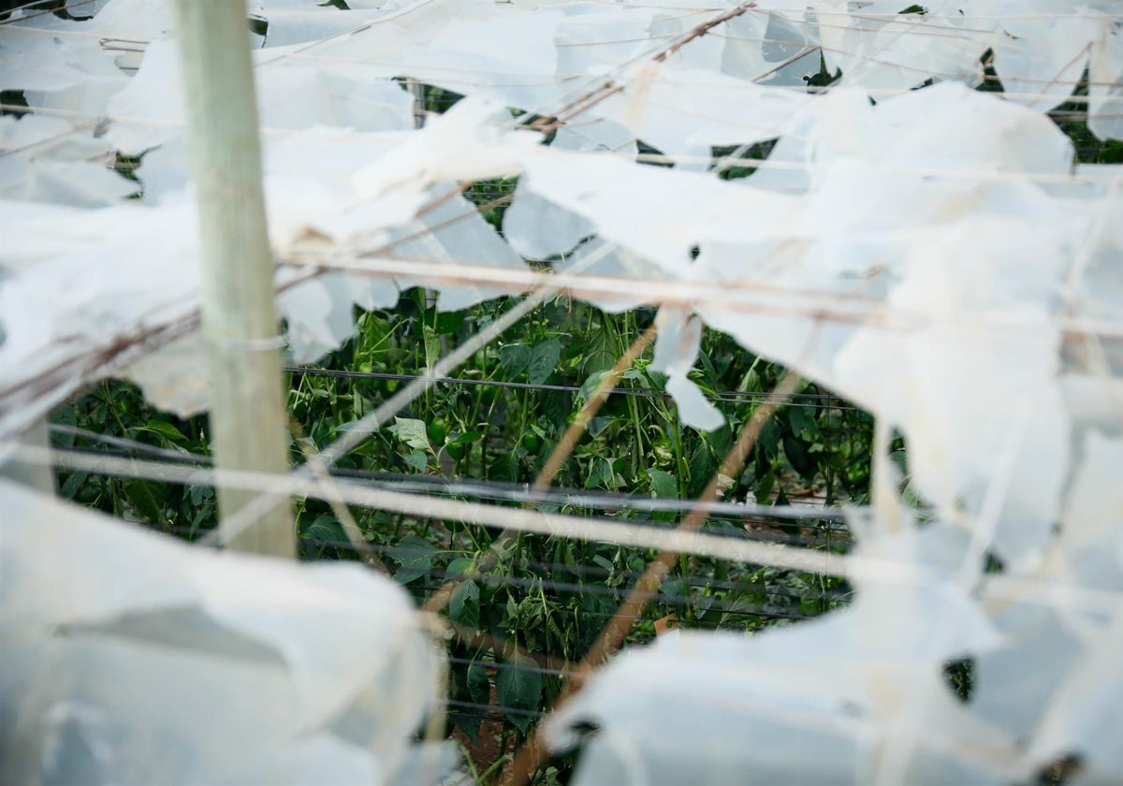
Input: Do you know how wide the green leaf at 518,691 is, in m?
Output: about 0.08 meters
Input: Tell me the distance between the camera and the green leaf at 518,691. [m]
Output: about 2.91 meters
